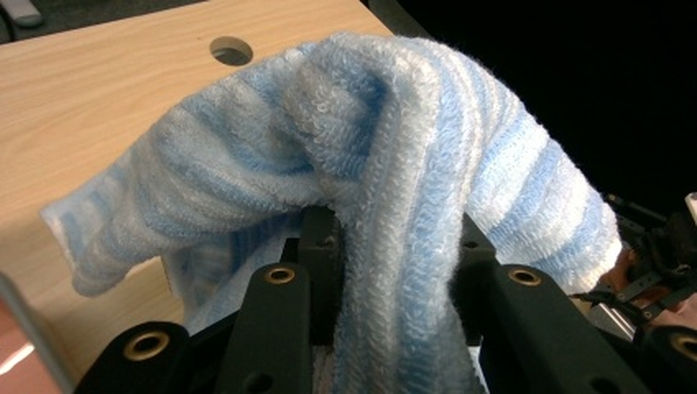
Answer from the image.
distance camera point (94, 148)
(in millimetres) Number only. 324
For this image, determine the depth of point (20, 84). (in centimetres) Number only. 32.4
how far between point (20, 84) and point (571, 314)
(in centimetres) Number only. 44.6
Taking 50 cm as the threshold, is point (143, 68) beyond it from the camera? no
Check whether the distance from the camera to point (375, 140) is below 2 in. no
